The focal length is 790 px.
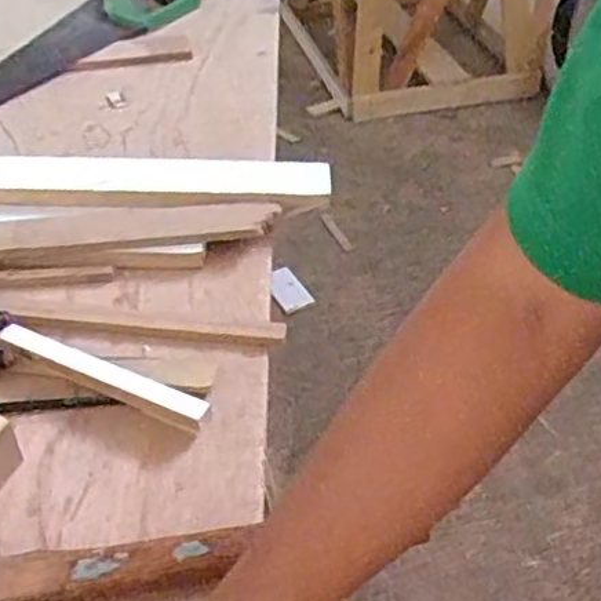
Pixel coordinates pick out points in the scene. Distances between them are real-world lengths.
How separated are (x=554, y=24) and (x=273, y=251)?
2.029 meters

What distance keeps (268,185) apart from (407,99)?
67.89 inches

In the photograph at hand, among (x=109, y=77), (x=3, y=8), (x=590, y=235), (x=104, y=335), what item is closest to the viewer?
(x=590, y=235)

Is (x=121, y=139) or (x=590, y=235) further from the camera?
(x=121, y=139)

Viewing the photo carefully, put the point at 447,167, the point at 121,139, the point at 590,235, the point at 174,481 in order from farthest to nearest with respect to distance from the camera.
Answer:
1. the point at 447,167
2. the point at 121,139
3. the point at 174,481
4. the point at 590,235

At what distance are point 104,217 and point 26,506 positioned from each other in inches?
11.07

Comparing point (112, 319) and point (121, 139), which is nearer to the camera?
point (112, 319)

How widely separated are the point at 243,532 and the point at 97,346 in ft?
0.717

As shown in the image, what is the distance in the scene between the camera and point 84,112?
900mm

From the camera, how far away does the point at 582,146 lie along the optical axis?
0.323m

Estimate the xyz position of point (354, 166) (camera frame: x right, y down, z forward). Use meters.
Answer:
(0.149, -0.364, 2.190)

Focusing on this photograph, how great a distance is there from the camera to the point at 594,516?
1.350m

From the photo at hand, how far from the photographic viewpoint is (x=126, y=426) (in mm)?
576

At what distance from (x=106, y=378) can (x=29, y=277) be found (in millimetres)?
160

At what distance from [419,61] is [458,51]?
118 mm

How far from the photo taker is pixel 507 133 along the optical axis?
7.394 feet

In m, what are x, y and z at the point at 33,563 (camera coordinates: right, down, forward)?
(-0.161, 0.158, 0.468)

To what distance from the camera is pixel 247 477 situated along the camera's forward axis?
1.792 ft

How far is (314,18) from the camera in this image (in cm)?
248.5

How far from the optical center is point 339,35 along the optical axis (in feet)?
8.184

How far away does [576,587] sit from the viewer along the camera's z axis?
49.95 inches

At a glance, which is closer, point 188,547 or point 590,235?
point 590,235

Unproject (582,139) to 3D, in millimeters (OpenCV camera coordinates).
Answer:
(114, -64, 323)
